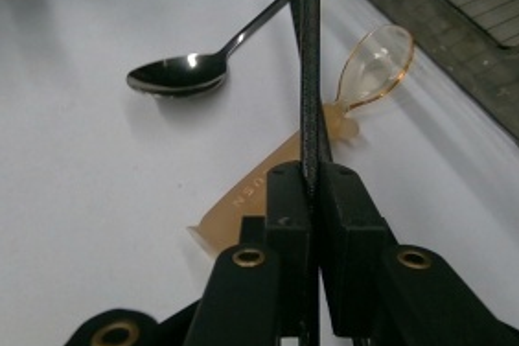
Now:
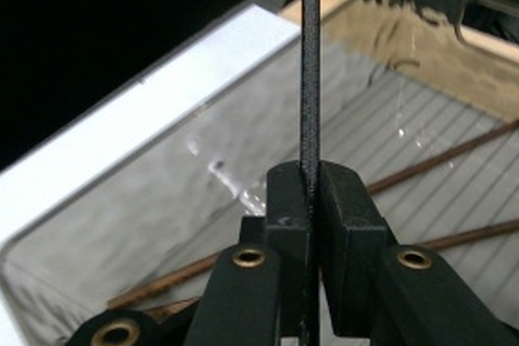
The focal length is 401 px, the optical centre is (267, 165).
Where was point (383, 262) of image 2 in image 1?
on the gripper
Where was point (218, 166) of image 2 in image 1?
out of view
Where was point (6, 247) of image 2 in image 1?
out of view
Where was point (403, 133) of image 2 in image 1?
out of view
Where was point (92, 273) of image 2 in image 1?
out of view
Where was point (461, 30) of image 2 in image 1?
out of view
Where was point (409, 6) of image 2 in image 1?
out of view
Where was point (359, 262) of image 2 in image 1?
on the gripper
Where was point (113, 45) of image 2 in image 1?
out of view
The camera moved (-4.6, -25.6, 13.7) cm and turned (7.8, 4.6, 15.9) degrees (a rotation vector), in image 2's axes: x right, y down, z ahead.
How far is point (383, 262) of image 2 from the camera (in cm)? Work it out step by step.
Match in image 1: it moves with the camera, so can't triangulate
Estimated depth ≈ 6.9 cm
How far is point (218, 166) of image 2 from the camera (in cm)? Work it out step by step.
Match in image 1: out of view, so can't triangulate
Estimated depth ≈ 20.9 cm
